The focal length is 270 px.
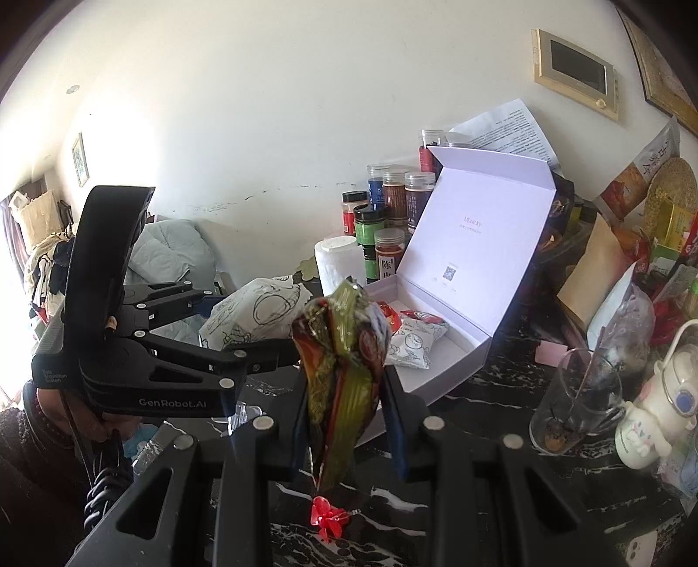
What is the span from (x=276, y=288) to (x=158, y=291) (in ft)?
0.35

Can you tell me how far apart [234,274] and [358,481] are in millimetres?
900

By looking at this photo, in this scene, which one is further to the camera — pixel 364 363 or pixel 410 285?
pixel 410 285

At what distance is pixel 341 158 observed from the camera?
1.970ft

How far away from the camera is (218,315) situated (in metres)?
0.15

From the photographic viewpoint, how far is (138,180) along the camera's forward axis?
0.90m

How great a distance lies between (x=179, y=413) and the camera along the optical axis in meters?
0.09

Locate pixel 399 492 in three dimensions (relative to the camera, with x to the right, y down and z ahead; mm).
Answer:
(57, 204, 231)

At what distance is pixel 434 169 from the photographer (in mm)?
484

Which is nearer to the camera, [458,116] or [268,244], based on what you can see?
[458,116]

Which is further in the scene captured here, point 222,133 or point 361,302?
point 222,133

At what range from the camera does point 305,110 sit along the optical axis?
21.73 inches

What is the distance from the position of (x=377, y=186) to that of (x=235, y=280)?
26.89 inches

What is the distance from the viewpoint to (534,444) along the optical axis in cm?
23.2

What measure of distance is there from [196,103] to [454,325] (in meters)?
1.01

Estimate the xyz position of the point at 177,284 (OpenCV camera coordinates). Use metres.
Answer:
(-0.141, -0.015, 0.192)

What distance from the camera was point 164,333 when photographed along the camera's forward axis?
2.255ft
